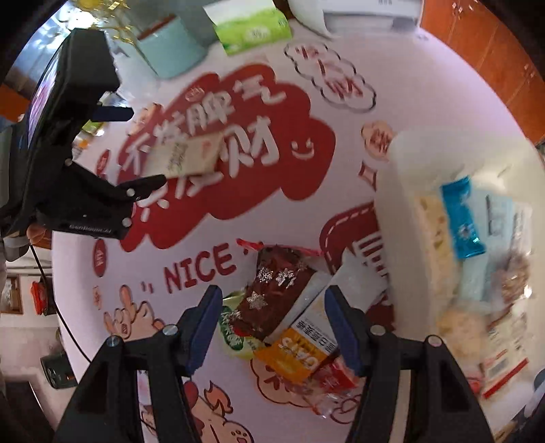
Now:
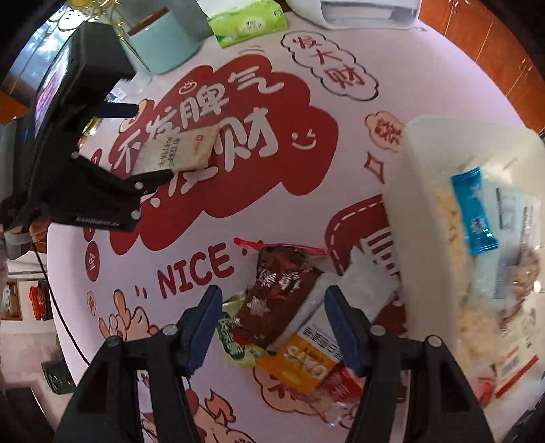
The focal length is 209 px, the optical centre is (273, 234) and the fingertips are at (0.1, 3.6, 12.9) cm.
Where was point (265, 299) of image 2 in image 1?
[263, 294]
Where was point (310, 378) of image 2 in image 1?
[303, 368]
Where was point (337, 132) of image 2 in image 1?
[334, 142]
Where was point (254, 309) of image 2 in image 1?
[253, 303]
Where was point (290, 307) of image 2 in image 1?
[285, 303]
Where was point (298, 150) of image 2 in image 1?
[297, 158]
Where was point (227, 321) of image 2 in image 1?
[228, 314]
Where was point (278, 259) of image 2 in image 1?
[275, 259]
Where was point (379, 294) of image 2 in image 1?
[368, 293]
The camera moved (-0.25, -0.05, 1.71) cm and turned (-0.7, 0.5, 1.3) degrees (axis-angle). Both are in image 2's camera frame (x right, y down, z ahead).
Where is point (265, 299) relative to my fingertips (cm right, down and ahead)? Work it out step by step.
In image 1: (263, 294)
Lens distortion: small
Without the rotation = (263, 294) rotated by (0.7, -0.5, -1.3) degrees = (263, 292)
Disparity in y = 292 − 299 = -7 px, too small to triangulate
Depth ≈ 13.9 cm
Right of the camera ≈ -0.5 cm
Down from the camera ≈ 4.5 cm
Offset = (right, down, depth) − fingertips = (-0.5, 4.5, 13.9) − (0.1, 3.6, 12.9) = (-0.6, 0.9, 1.0) cm
Would the fingertips close on that exact spot? maybe
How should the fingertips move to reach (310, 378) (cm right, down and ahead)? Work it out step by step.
In image 1: (303, 368)
Lens distortion: too large to triangulate
Depth ≈ 13.0 cm
Right of the camera ≈ 2.8 cm
Down from the camera ≈ 10.9 cm
Offset = (right, down, depth) − fingertips = (2.8, 10.9, 13.0) − (0.1, 3.6, 12.9) = (2.7, 7.3, 0.1) cm
Would the fingertips close on that exact spot? no
